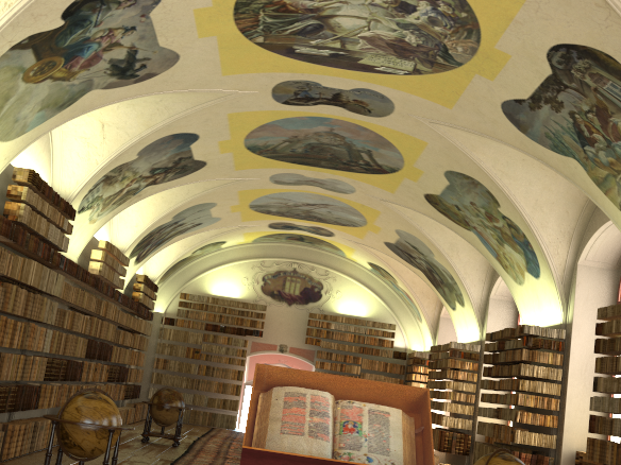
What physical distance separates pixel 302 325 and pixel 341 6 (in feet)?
79.9

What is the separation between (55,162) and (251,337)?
18.6 m

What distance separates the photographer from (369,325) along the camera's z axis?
36.6 m

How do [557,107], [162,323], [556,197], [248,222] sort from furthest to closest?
[162,323], [248,222], [556,197], [557,107]

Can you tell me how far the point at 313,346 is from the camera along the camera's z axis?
122 feet

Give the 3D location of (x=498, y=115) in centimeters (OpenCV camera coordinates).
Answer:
(325, -204, 1635)

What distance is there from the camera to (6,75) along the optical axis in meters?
13.2

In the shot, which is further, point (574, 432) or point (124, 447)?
point (124, 447)

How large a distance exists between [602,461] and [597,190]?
446 cm

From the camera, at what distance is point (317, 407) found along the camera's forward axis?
254 inches

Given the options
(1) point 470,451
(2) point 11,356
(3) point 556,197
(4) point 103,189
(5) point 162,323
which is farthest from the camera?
(5) point 162,323

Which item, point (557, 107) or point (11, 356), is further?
point (11, 356)

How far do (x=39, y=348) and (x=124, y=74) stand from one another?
6.02 m

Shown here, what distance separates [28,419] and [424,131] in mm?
9453

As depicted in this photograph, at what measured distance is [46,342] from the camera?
18.8m

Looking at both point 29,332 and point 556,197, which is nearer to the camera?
point 29,332

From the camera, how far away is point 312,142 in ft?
72.2

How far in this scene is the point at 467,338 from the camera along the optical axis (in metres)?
29.7

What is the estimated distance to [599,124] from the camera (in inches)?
561

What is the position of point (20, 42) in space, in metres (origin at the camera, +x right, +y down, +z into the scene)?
(-3.93, -2.57, 12.61)

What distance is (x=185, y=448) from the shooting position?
23725 millimetres

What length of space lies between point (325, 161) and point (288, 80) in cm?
625

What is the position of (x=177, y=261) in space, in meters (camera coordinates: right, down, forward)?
(-5.06, 1.10, 35.66)
